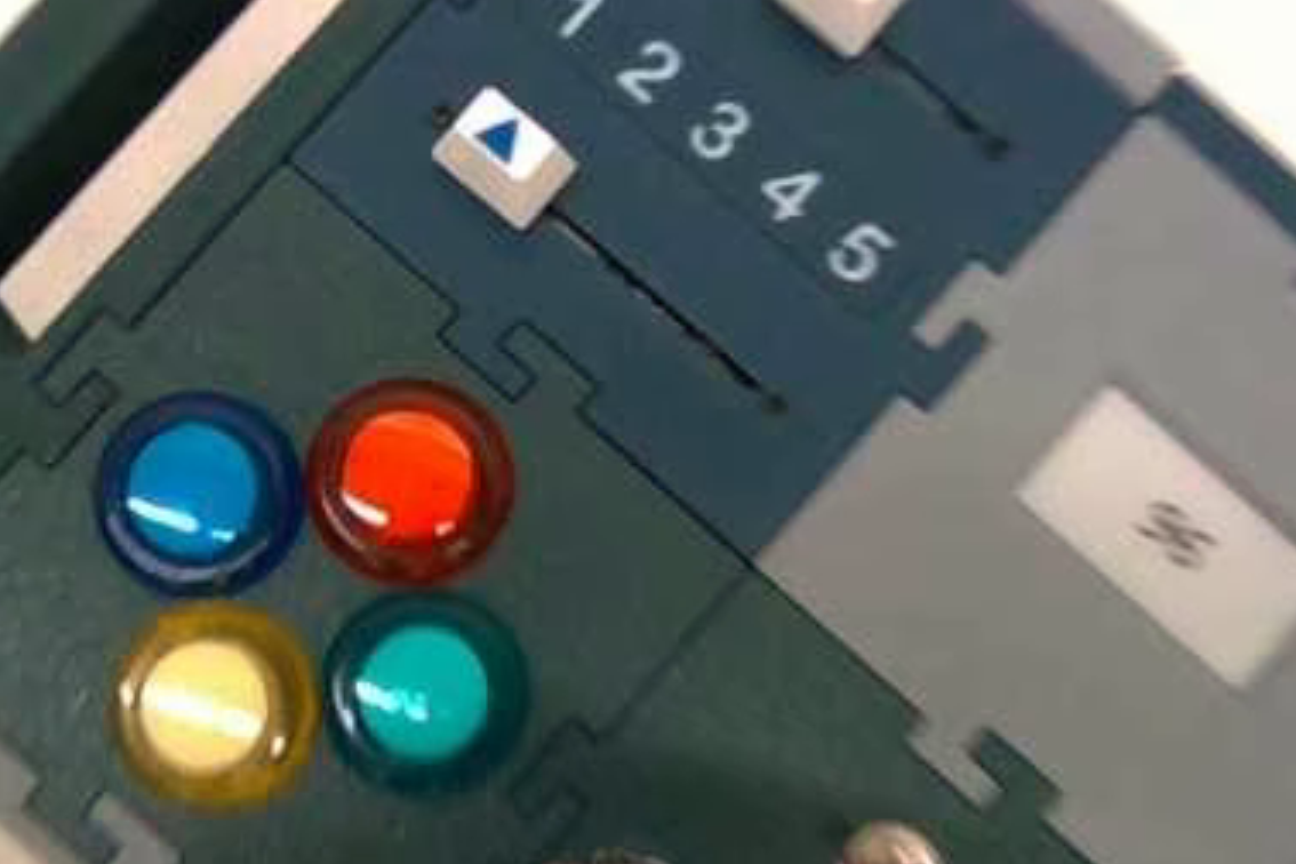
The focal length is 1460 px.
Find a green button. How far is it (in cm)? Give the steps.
Pixel: (423, 694)
Endpoints: (327, 694), (529, 694)
Apparent span = 529 - 327 = 202 px
Real span ≈ 3.2 cm
Distance = focal length * real span / apparent span = 1460 * 3.2 / 202 = 23.1 cm
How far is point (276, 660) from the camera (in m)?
0.23
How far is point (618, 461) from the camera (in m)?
0.23
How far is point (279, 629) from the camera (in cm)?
23.3
